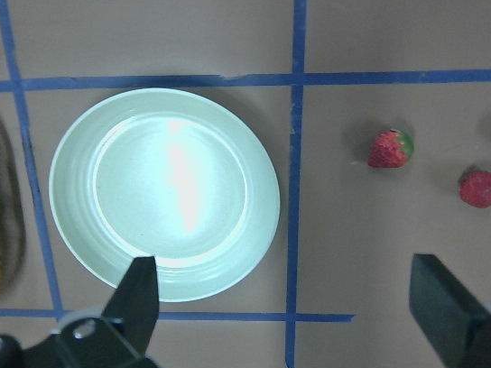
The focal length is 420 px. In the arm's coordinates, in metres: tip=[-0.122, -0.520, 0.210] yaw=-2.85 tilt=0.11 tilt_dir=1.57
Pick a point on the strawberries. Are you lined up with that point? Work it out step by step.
Strawberries: pixel (391, 149)
Where the gripper would land: (278, 134)
Offset right in the image ≈ 0.088 m
Offset up in the image ≈ -0.006 m
Image right, in the arm's axes = (cos(yaw), sin(yaw)) = (cos(-2.85), sin(-2.85)) = (-0.958, -0.287)
Image up, in the arm's axes = (-sin(yaw), cos(yaw)) = (0.287, -0.958)
Move = offset right × image right + offset up × image up = 0.088 × (-0.958, -0.287) + (-0.006) × (0.287, -0.958) = (-0.086, -0.020) m
Goal = tip + move = (-0.122, -0.520) + (-0.086, -0.020) = (-0.208, -0.540) m
Distance to move = √((-0.086)² + (-0.020)²) = 0.088 m
Lined up (within 0.02 m)? 0.088 ≥ 0.02, so no
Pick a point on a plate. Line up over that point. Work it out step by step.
Plate: pixel (165, 191)
Where the gripper would land: (278, 134)
Offset right in the image ≈ -0.099 m
Offset up in the image ≈ -0.050 m
Image right, in the arm's axes = (cos(yaw), sin(yaw)) = (cos(-2.85), sin(-2.85)) = (-0.958, -0.287)
Image up, in the arm's axes = (-sin(yaw), cos(yaw)) = (0.287, -0.958)
Move = offset right × image right + offset up × image up = -0.099 × (-0.958, -0.287) + (-0.050) × (0.287, -0.958) = (0.080, 0.076) m
Goal = tip + move = (-0.122, -0.520) + (0.080, 0.076) = (-0.042, -0.444) m
Distance to move = √(0.080² + 0.076²) = 0.110 m
Lined up before moving (within 0.02 m)? 0.110 ≥ 0.02, so no
